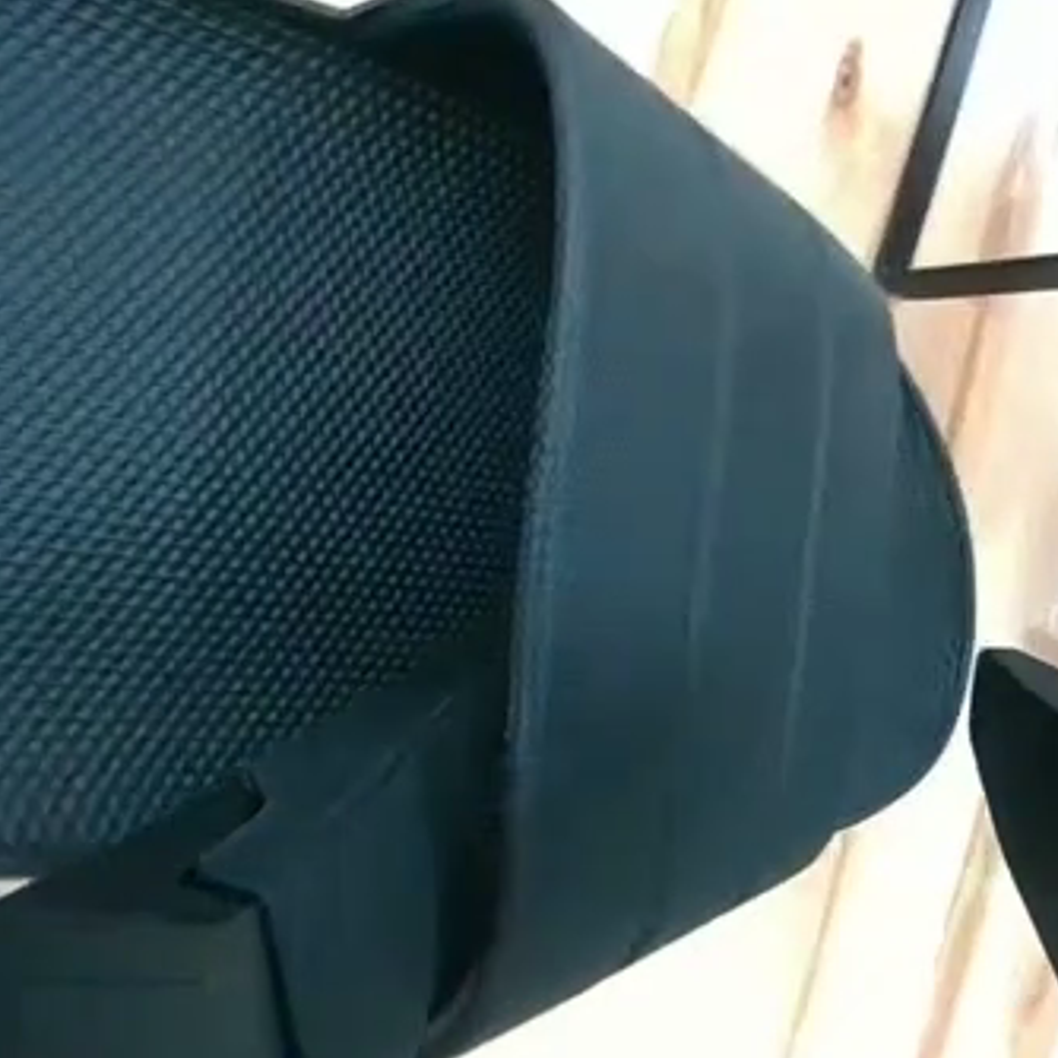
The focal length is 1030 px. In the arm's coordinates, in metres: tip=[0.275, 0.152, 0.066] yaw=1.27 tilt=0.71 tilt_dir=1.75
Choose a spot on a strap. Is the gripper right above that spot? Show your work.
Strap: at (726, 502)
Going straight down, the gripper lands at: (706, 682)
Error right in the image ≈ 0.003 m
Error up in the image ≈ 0.020 m
Image right, in the arm's axes = (cos(yaw), sin(yaw)) = (cos(1.27), sin(1.27)) = (0.296, 0.955)
Image up, in the arm's axes = (-sin(yaw), cos(yaw)) = (-0.955, 0.296)
Move = error right · image right + error up · image up = 0.003 · (0.296, 0.955) + 0.020 · (-0.955, 0.296) = (-0.018, 0.009) m
Goal = tip + move = (0.275, 0.152) + (-0.018, 0.009) = (0.257, 0.161) m
Length of the move = √((-0.018)² + 0.009²) = 0.02012 m
Lined up (within 0.02 m)? 0.02012 ≥ 0.02, so no
